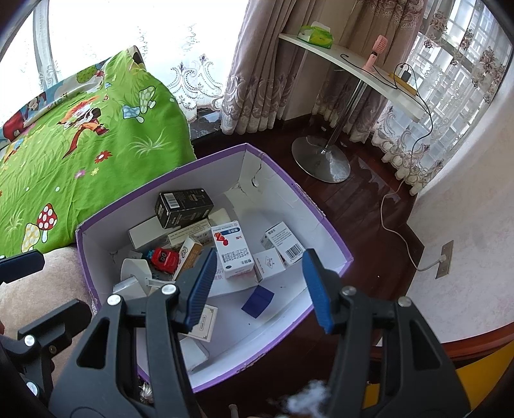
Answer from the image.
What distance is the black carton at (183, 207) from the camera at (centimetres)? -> 26.5 centimeters
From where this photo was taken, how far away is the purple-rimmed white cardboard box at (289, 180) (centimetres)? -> 28.6 centimeters
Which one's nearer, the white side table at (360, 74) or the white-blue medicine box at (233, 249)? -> the white-blue medicine box
